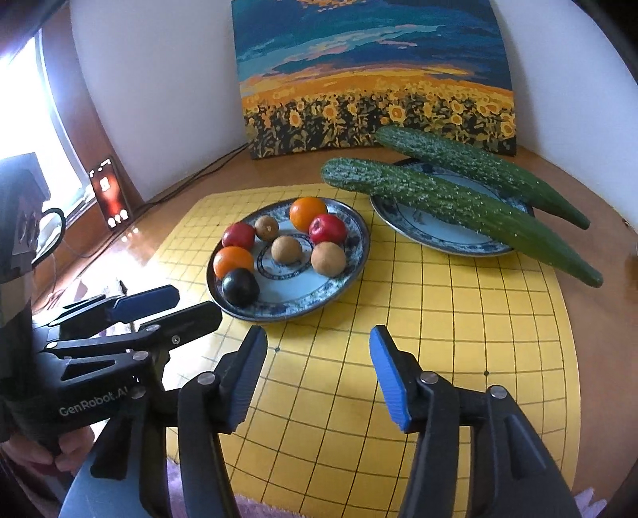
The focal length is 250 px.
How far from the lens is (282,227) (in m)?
0.249

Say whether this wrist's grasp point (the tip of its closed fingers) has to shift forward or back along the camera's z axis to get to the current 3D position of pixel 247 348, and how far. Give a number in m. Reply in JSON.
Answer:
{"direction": "back", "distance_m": 0.036}

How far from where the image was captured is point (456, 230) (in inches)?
7.74

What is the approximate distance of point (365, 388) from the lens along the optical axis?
0.135 m

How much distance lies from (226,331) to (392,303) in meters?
0.129

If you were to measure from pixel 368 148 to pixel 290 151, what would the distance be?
138 millimetres

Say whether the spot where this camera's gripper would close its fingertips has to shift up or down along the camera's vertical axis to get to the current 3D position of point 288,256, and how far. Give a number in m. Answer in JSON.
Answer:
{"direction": "up", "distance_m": 0.046}

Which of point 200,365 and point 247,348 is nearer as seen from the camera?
point 247,348

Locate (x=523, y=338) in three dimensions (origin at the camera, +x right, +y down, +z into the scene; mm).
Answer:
(143, 50, 124)

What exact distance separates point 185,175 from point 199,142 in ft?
0.283

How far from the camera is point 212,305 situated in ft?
0.439

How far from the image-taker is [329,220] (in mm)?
195

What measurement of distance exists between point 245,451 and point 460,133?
1.545 ft

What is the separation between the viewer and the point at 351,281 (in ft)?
0.555

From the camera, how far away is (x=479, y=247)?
0.572 ft

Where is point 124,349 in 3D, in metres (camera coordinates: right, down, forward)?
(-0.088, 0.037, 0.080)

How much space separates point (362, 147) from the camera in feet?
1.219

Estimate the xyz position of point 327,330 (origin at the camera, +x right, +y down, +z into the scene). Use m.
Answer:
(0.005, 0.044, 0.167)

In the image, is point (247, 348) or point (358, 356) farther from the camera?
point (358, 356)

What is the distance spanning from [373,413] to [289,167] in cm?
35.5

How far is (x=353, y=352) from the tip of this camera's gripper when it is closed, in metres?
0.037

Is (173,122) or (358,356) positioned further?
(173,122)

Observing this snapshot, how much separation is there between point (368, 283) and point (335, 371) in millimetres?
72

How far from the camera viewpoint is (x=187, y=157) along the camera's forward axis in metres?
0.460

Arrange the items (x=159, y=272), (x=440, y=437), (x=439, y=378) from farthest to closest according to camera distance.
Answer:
(x=159, y=272), (x=439, y=378), (x=440, y=437)

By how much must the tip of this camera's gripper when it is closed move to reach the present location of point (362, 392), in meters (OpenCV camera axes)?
(0.024, 0.039, 0.004)

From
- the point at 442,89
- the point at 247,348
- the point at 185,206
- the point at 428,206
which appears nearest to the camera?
the point at 247,348
